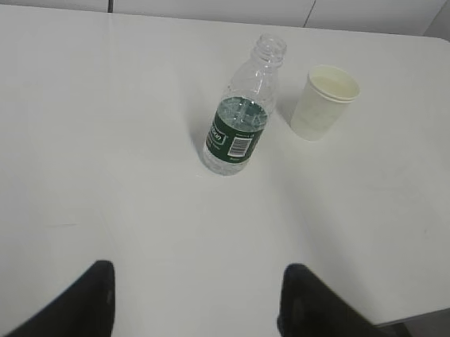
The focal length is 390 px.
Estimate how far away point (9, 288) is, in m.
0.341
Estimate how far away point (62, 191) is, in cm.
42.1
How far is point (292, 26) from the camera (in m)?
0.808
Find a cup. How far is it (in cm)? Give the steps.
Position in the image: (322, 101)
Endpoints: (293, 131), (343, 71)
Apparent size = √((343 − 293)² + (131 − 71)²) = 78 px
Physical size ≈ 10.4 cm
Distance = focal length × physical size / apparent size = 390 × 10.4 / 78 = 52.0 cm
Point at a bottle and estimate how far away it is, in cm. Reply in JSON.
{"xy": [242, 127], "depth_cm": 42.6}
